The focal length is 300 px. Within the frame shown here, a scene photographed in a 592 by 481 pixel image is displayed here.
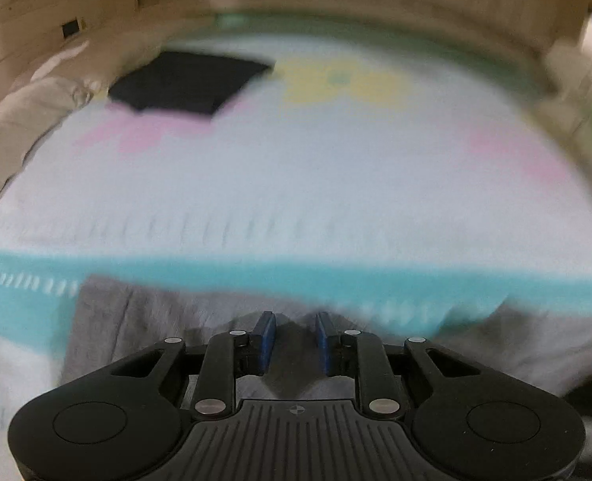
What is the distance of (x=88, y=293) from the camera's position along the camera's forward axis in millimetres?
134

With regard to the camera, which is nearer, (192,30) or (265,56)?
(265,56)

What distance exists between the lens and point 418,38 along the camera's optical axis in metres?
0.747

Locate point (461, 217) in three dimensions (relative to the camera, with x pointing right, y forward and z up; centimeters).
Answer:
(16.6, 26.3, 2.5)

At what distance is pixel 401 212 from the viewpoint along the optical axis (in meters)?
0.262

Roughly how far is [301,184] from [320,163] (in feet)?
0.136

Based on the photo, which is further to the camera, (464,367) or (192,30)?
(192,30)

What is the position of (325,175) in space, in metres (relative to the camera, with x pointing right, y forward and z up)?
(0.029, 0.290, 0.066)

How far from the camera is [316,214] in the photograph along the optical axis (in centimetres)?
25.7

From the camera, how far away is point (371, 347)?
0.087 m

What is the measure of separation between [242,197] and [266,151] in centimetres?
7.6

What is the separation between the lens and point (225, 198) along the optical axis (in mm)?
265

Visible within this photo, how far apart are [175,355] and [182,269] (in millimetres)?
148

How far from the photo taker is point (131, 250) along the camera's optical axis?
8.93 inches

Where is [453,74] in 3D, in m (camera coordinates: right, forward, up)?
(0.380, 0.561, 0.414)

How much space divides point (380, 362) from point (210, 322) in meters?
0.089

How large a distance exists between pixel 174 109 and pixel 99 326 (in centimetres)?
33.4

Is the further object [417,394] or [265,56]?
[265,56]

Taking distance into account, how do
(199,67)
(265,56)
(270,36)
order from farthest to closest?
(270,36)
(265,56)
(199,67)

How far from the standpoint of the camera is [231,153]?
30.8cm

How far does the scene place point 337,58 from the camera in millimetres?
529

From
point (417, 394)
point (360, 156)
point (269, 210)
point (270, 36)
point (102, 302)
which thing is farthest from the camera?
point (270, 36)

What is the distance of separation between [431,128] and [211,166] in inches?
11.87
